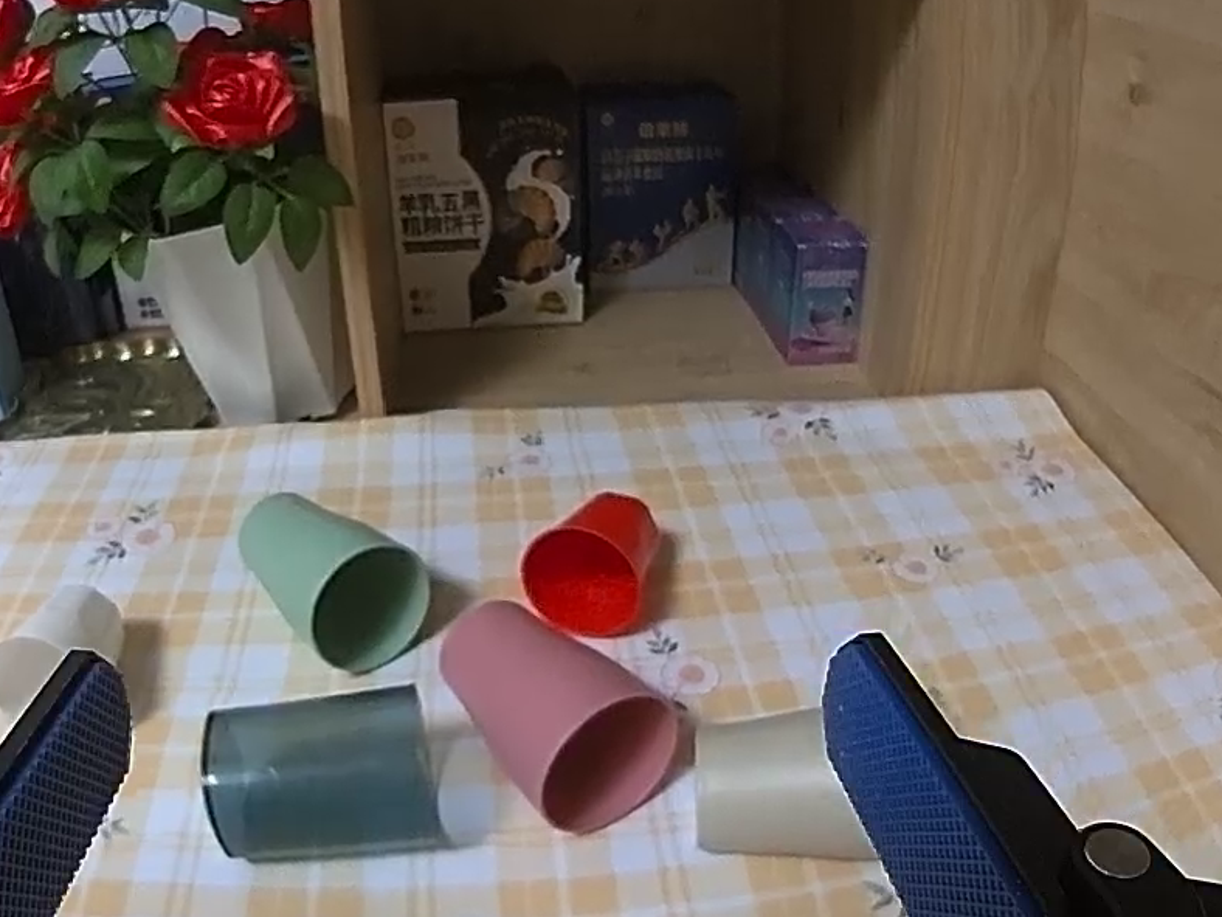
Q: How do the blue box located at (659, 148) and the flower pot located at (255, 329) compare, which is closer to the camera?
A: the flower pot
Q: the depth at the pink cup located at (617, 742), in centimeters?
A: about 41.3 centimeters
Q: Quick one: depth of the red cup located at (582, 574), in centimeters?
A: about 51.8 centimeters
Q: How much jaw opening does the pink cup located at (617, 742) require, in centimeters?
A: about 6.3 centimeters
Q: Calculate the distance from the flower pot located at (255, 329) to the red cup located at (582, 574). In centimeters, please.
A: about 31.6 centimeters
